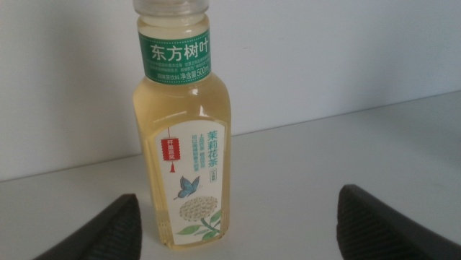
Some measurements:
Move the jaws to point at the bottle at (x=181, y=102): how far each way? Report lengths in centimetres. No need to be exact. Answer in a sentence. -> The offset is 3 cm to the left and 2 cm up.
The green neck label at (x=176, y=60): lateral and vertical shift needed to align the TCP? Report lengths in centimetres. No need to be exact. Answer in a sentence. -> Move the gripper 3 cm to the left and 4 cm up.
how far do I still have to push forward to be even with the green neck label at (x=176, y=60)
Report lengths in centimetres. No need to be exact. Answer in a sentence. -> It's 8 cm.
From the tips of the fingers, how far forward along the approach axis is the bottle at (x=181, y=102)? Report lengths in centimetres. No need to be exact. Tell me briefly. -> About 8 cm.
